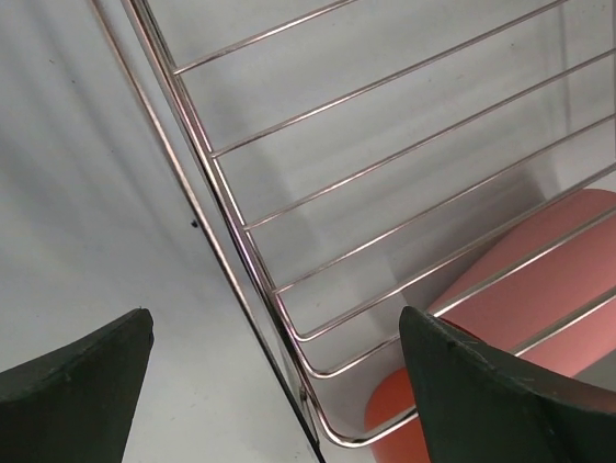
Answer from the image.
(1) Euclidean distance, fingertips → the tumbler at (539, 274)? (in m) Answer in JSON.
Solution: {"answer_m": 0.128}
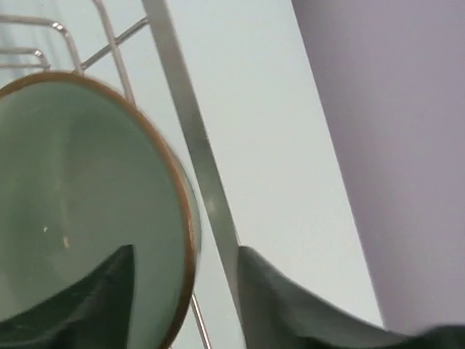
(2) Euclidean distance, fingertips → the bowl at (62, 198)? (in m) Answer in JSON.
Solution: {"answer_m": 0.060}
